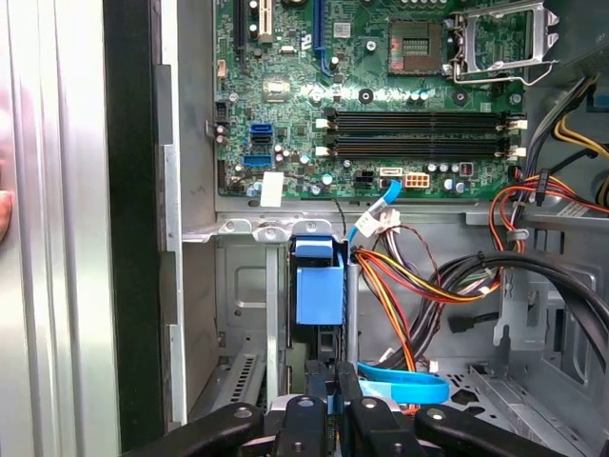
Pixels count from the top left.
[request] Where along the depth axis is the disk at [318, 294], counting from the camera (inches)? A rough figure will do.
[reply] about 7 inches
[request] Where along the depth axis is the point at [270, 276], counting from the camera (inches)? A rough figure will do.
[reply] about 7 inches
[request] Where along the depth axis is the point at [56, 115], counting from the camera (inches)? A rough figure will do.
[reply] about 13 inches
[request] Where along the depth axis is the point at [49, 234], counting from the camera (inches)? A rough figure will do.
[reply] about 13 inches
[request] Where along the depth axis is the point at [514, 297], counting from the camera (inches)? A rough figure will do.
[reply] about 11 inches
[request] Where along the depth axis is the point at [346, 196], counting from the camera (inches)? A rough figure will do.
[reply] about 12 inches
